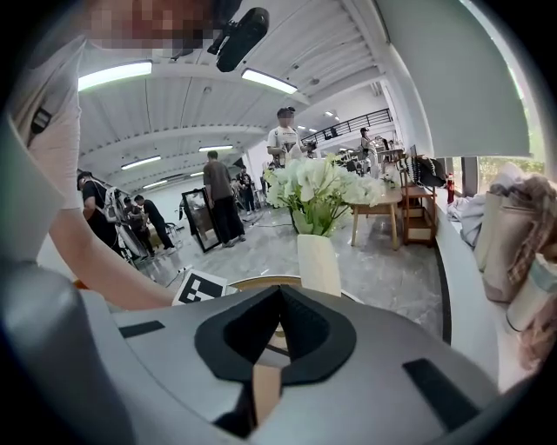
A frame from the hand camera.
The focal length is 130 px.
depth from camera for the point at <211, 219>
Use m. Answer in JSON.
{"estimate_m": 2.19}
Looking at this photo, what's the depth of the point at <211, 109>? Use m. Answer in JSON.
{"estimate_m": 2.23}
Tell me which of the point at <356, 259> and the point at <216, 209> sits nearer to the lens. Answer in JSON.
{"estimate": "point at <356, 259>"}
